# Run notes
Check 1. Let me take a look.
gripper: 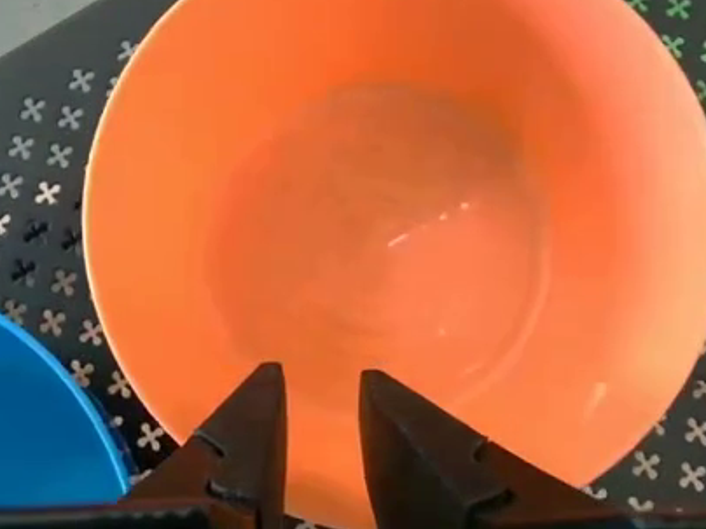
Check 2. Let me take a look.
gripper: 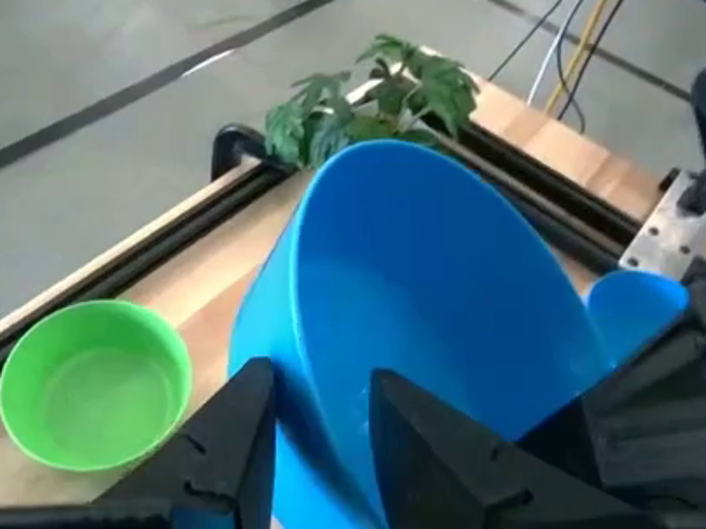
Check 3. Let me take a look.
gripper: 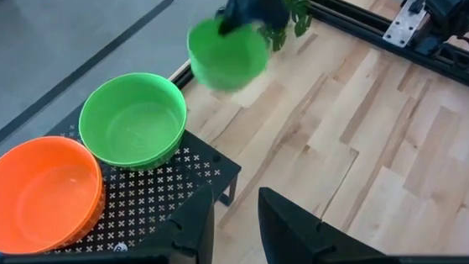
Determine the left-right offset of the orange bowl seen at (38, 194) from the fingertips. Left 208 millimeters
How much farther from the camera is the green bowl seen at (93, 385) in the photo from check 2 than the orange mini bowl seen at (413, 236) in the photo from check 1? 255 millimeters
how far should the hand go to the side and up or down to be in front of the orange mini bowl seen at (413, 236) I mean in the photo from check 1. Right 25 millimeters, then up 20 millimeters
